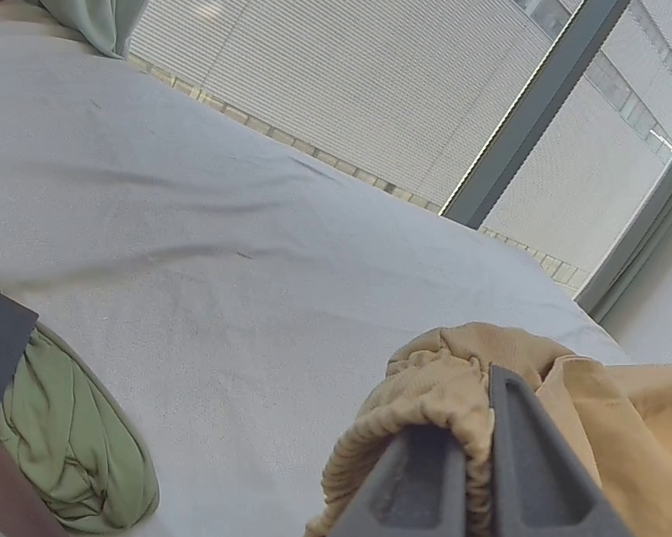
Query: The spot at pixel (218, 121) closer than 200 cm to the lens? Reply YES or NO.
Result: YES.
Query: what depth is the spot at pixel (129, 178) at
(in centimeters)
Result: The depth is 58.7 cm.
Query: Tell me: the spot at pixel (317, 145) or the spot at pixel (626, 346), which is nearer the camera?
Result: The spot at pixel (317, 145), it seems.
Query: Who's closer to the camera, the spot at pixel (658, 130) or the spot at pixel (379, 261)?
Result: Going with the spot at pixel (379, 261).
